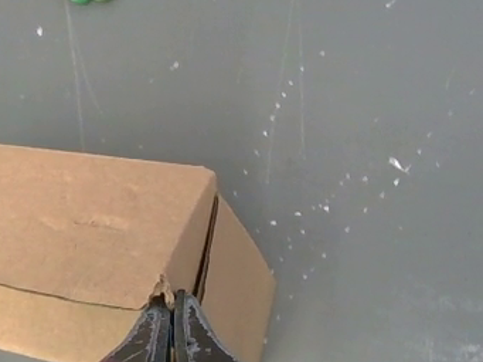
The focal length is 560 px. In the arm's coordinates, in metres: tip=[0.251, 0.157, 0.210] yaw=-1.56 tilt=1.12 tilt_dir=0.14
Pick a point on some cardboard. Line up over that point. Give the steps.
Cardboard: at (16, 249)
Going straight down, the gripper lands at: (255, 335)
Offset right in the image ≈ -0.054 m
Offset up in the image ≈ 0.021 m
Image right, in the arm's axes = (cos(yaw), sin(yaw)) = (cos(-1.56), sin(-1.56)) = (0.011, -1.000)
Image up, in the arm's axes = (-sin(yaw), cos(yaw)) = (1.000, 0.011)
Move = offset right × image right + offset up × image up = -0.054 × (0.011, -1.000) + 0.021 × (1.000, 0.011) = (0.020, 0.054) m
Target = tip + move = (0.251, 0.157) + (0.020, 0.054) = (0.271, 0.211) m
Distance to move = √(0.020² + 0.054²) = 0.058 m
Lined up before moving (within 0.02 m)? 0.058 ≥ 0.02, so no
